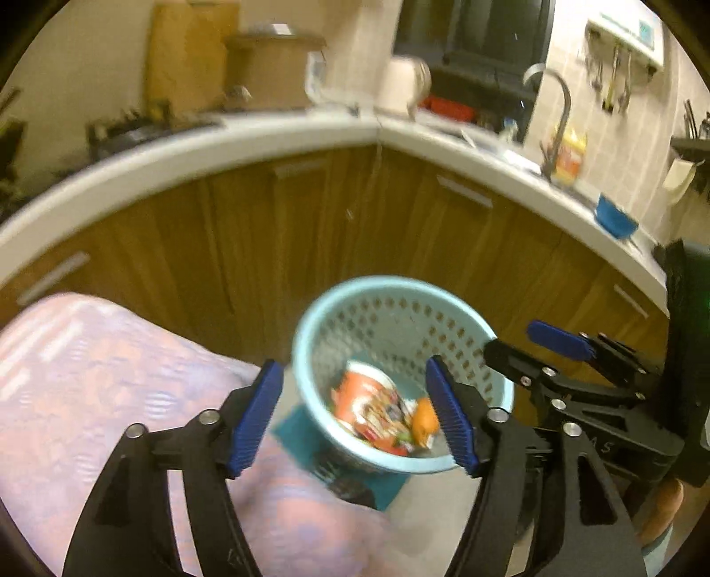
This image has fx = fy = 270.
For point [260, 167] versus point [372, 120], closer to the camera is point [260, 167].
From the lens, point [194, 192] is about 35.0 cm away.
The scene depth at the light blue perforated basket at [395, 306] is 41.0 cm.
The estimated distance from point [194, 192] to the light blue perforated basket at [395, 306] is 36.2 cm.
Relative to the camera, the teal mat at [302, 439] sits at a depth of 43.7 cm.
